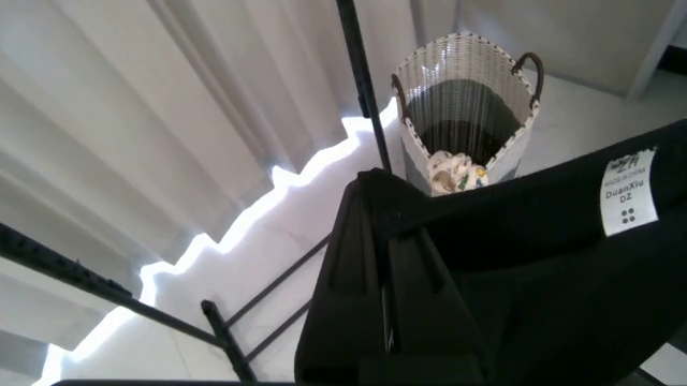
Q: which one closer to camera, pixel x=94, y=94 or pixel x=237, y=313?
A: Pixel x=94, y=94
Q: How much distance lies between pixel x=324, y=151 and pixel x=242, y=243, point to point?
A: 0.49 meters
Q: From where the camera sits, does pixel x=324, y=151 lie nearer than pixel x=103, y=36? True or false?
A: False
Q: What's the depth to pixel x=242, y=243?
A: 1.29 meters
